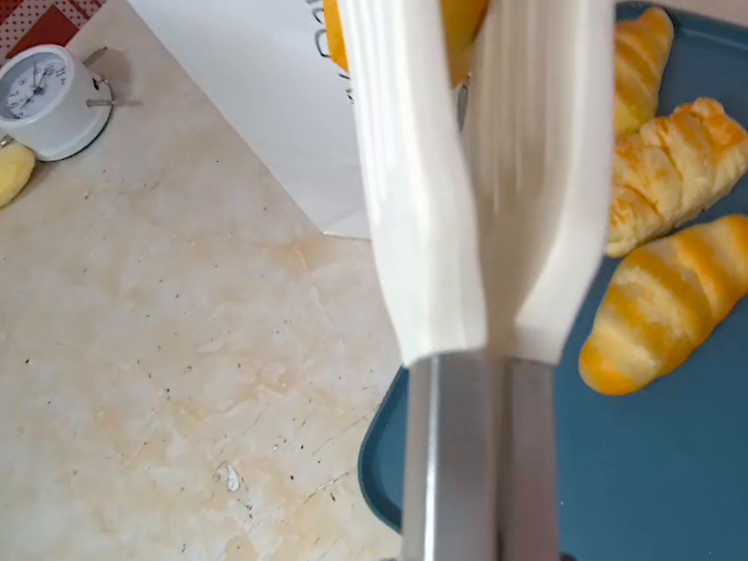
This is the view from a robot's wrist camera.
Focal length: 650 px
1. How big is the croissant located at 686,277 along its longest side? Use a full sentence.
The estimate for the length of the croissant located at 686,277 is 0.127 metres.
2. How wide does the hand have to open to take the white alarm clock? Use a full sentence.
The estimated width of the white alarm clock is 0.099 metres.
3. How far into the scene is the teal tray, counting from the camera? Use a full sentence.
The camera is separated from the teal tray by 0.348 metres.
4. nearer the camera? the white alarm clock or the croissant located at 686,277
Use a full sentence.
Of the white alarm clock and the croissant located at 686,277, the camera is closer to the croissant.
